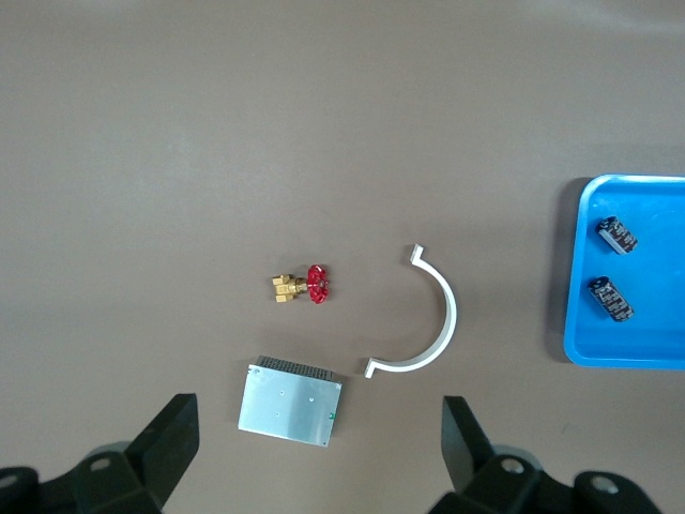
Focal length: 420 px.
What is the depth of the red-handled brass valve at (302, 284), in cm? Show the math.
True size ≈ 7.3 cm
Opposite edges: (273, 284), (326, 284)
Apparent size = 326 − 273 = 53 px
Depth = focal length × true size / apparent size = 420 × 7.3 / 53 = 57.8 cm
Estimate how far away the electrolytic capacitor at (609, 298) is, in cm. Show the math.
True size ≈ 6.8 cm
Opposite edges: (595, 280), (626, 319)
Apparent size = √((626 − 595)² + (319 − 280)²) = 50 px
Depth = focal length × true size / apparent size = 420 × 6.8 / 50 = 57.1 cm
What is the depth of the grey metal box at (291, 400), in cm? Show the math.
True size ≈ 12.8 cm
Opposite edges: (244, 391), (336, 410)
Apparent size = √((336 − 244)² + (410 − 391)²) = 94 px
Depth = focal length × true size / apparent size = 420 × 12.8 / 94 = 57.2 cm
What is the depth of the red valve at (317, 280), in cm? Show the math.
True size ≈ 5.1 cm
Opposite edges: (317, 265), (317, 303)
Apparent size = 303 − 265 = 38 px
Depth = focal length × true size / apparent size = 420 × 5.1 / 38 = 56.4 cm
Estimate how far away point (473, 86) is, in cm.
54.7
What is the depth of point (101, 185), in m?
0.568
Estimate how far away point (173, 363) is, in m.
0.604
